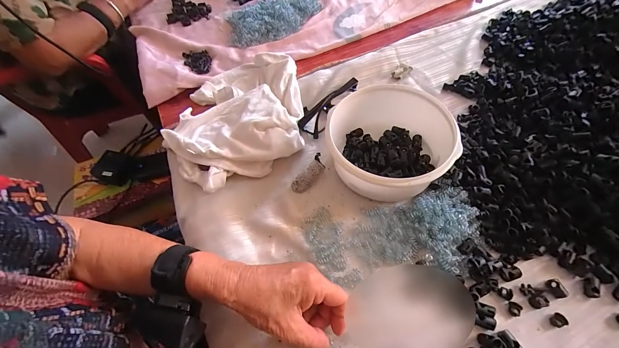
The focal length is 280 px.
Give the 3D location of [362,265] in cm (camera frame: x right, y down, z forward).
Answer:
(6.4, 11.1, 33.4)

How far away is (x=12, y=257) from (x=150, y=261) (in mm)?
98

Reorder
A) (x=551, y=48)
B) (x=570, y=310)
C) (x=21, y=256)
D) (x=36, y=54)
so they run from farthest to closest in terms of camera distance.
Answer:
(x=36, y=54)
(x=551, y=48)
(x=570, y=310)
(x=21, y=256)

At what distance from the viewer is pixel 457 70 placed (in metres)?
0.490

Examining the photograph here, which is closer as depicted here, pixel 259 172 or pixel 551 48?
pixel 259 172

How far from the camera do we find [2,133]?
2.134ft

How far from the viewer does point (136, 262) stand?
0.891 ft

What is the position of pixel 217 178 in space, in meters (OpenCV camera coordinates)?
(-0.133, 0.007, 0.398)

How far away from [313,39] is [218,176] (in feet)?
1.295

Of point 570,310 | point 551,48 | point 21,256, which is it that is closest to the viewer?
point 21,256

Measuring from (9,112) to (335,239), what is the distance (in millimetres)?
822

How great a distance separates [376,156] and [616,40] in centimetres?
40.3

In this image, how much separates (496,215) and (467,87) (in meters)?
0.235

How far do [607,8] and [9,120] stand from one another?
1.210m

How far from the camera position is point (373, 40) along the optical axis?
1.917 feet

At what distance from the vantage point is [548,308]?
0.962ft

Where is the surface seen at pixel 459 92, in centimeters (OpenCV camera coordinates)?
(25.3, -13.7, 46.5)

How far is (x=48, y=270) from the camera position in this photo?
0.251m

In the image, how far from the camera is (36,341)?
0.646 feet

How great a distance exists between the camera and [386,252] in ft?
1.090

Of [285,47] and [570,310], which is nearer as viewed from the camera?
[570,310]

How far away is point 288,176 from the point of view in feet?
1.345

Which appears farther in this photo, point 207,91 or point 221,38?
point 221,38
